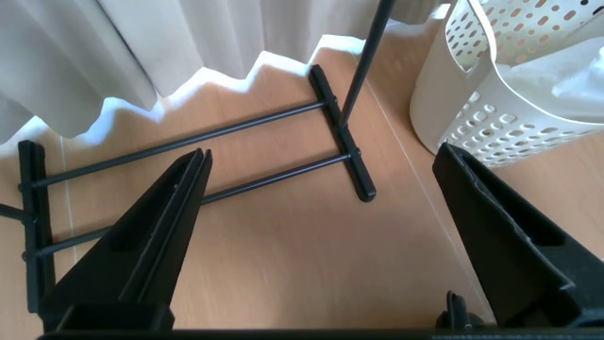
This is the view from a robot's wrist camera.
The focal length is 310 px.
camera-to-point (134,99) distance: 77.4 cm
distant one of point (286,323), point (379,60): point (379,60)
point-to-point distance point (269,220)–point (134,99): 45.4 cm
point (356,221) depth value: 77.0 cm
